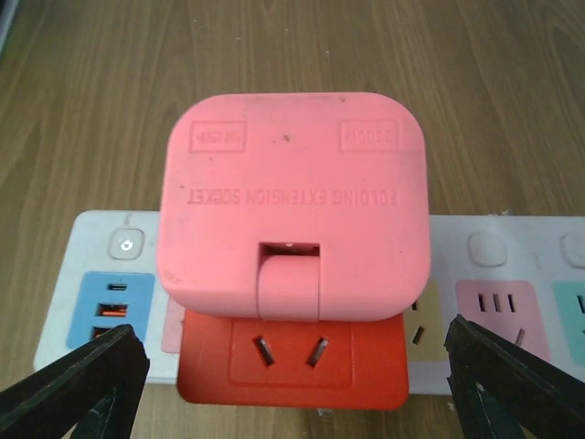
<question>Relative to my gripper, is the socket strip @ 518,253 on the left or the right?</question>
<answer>right</answer>
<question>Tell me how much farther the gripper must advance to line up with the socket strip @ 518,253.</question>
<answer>6.6 centimeters</answer>
